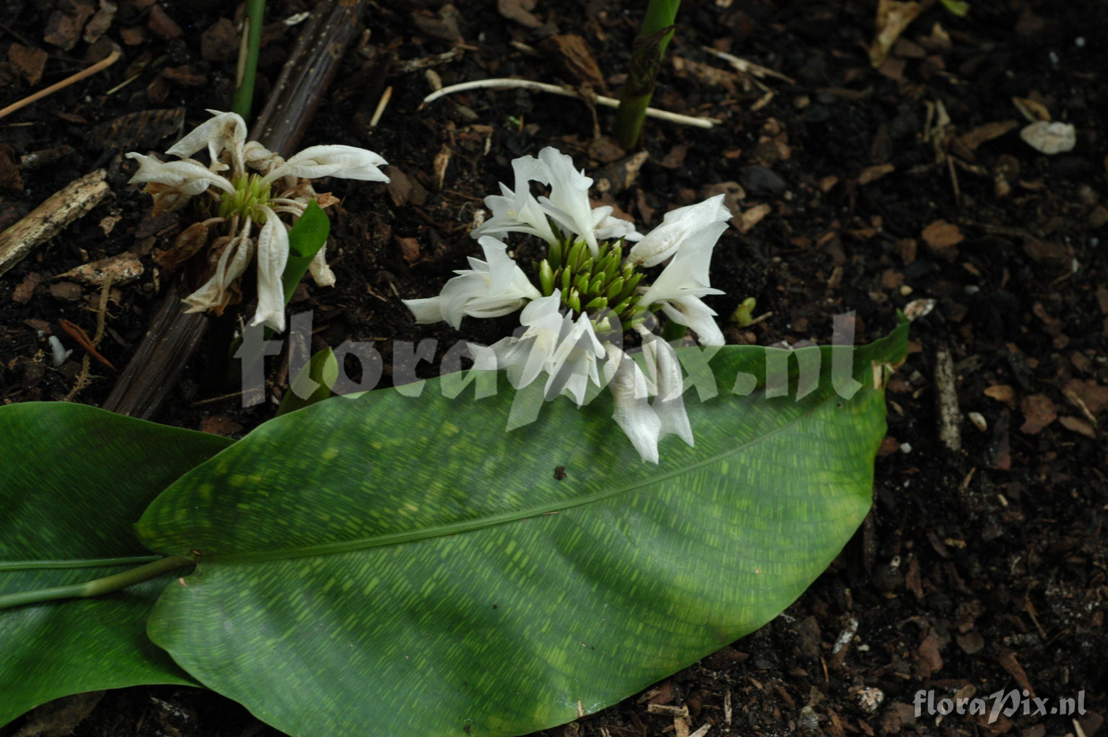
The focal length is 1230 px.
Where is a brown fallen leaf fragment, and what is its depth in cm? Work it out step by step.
Location: (108, 271)
Edges: (56, 277), (142, 265)
Size in the image = √((142 - 56)² + (277 - 265)²) = 87 px
Actual size ≈ 2.8 cm
Depth = focal length × actual size / size in the image = 1230 × 2.8 / 87 = 39.6 cm
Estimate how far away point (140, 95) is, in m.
0.434
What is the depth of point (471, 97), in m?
0.470
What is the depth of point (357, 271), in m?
0.421
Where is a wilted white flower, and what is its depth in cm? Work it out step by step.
Location: (249, 203)
Edges: (132, 152), (333, 276)
Size in the image = √((333 - 132)² + (276 - 152)²) = 236 px
Actual size ≈ 6.5 cm
Depth = focal length × actual size / size in the image = 1230 × 6.5 / 236 = 33.9 cm
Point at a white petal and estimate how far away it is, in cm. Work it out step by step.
Location: (332, 164)
Edges: (265, 176), (387, 162)
Size in the image = √((387 - 265)² + (176 - 162)²) = 123 px
Actual size ≈ 3.5 cm
Depth = focal length × actual size / size in the image = 1230 × 3.5 / 123 = 35.0 cm
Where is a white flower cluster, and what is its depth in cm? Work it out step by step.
Location: (597, 285)
Edges: (487, 205), (690, 429)
Size in the image = √((690 - 487)² + (429 - 205)²) = 302 px
Actual size ≈ 8.8 cm
Depth = focal length × actual size / size in the image = 1230 × 8.8 / 302 = 35.8 cm
